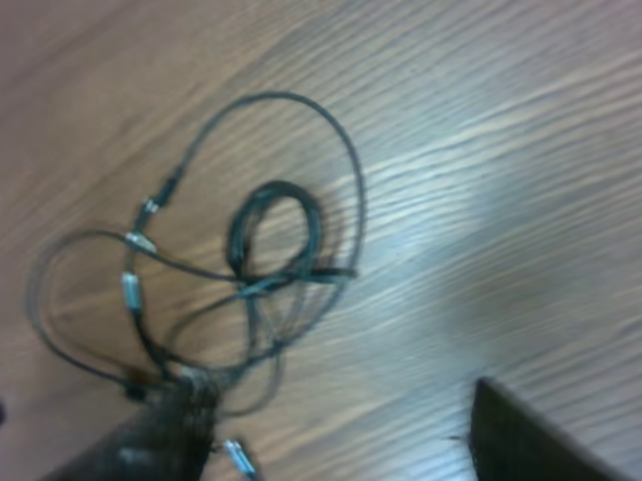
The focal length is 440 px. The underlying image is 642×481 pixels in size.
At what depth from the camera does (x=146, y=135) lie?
373 mm

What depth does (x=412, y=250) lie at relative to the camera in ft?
1.01

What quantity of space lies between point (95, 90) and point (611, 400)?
0.47m

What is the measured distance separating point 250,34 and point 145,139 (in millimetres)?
124

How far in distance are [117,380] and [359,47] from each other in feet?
1.12

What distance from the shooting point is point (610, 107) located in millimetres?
268

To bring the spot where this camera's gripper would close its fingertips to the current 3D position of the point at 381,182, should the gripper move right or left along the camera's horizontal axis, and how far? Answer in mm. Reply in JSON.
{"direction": "right", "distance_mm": 39}

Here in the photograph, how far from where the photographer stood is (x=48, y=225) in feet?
1.33

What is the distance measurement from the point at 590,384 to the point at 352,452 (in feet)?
0.58

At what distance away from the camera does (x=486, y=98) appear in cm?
29.1

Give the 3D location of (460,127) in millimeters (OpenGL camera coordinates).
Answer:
(98, 79, -296)

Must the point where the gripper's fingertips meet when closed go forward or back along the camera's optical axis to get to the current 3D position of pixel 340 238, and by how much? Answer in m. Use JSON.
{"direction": "forward", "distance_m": 0.230}

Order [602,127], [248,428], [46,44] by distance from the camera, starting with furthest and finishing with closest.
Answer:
[46,44] → [248,428] → [602,127]

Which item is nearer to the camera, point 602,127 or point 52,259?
point 602,127

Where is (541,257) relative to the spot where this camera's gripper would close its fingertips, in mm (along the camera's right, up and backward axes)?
(143, 23, -189)

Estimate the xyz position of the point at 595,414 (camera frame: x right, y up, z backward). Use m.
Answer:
(0.184, -0.117, -0.277)

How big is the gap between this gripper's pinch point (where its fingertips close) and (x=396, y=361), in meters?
0.23

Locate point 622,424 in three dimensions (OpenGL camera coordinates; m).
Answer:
(0.199, -0.122, -0.272)

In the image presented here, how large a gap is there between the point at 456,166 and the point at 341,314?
13.7 cm

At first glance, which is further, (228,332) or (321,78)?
(228,332)

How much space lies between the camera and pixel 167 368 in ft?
1.23

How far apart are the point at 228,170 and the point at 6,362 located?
29.1 cm

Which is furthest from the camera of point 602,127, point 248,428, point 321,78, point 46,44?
point 46,44

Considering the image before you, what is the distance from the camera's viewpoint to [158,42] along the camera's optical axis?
36.6 centimetres

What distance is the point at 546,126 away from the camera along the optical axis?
280 millimetres

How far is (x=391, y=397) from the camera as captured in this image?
31.8 cm

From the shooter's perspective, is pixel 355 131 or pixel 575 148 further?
pixel 355 131
